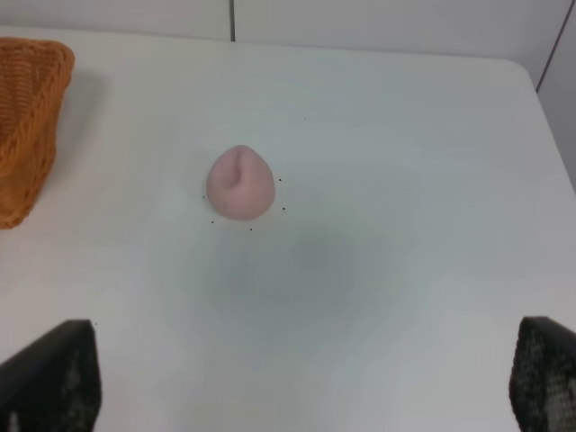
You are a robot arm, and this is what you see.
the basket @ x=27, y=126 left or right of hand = left
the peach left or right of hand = left
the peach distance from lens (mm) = 480
